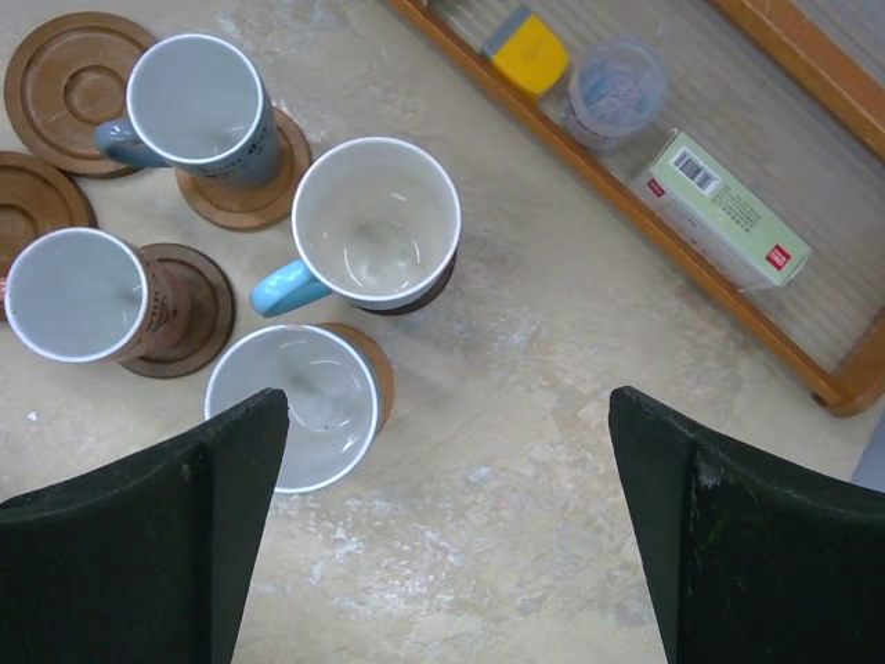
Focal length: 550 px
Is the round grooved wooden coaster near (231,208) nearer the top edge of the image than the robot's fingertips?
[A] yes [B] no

A

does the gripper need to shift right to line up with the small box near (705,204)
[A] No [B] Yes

B

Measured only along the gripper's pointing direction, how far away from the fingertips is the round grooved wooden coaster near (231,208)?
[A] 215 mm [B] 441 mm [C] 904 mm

A

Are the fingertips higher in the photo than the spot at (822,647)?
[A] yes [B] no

A

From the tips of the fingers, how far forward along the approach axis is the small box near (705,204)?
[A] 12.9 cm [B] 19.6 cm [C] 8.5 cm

B

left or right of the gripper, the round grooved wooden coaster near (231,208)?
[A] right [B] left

B

